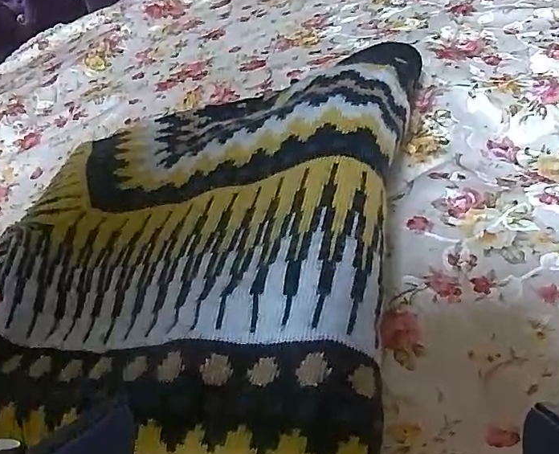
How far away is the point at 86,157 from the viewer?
0.339 meters

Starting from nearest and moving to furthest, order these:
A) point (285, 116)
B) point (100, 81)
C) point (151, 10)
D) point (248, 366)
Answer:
point (248, 366) → point (285, 116) → point (100, 81) → point (151, 10)

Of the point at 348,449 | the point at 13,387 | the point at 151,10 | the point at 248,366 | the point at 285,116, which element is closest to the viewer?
the point at 348,449

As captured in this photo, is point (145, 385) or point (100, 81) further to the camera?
point (100, 81)

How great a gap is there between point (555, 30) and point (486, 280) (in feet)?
0.864

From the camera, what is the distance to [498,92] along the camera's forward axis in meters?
0.358

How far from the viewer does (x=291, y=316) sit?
0.655 ft

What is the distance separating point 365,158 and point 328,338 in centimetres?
8.5

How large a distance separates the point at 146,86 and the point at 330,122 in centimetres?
31.6

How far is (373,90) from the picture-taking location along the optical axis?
284 millimetres

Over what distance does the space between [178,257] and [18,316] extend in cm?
8.0

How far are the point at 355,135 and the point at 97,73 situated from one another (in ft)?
1.407

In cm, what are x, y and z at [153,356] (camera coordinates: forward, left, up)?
(21.2, 4.7, -4.6)

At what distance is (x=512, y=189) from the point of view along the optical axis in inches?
11.79

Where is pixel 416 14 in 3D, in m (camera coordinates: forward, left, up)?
(0.487, -0.115, 0.185)

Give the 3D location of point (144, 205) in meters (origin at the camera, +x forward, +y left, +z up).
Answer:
(0.284, 0.065, 0.011)

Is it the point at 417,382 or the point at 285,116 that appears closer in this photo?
the point at 417,382

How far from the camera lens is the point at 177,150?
328mm

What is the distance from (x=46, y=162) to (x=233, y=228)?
0.305m

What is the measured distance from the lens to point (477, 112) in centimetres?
35.4

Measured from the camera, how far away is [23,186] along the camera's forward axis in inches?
18.39

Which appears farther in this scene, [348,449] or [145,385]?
[145,385]

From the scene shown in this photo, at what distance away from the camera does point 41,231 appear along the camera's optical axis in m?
0.274
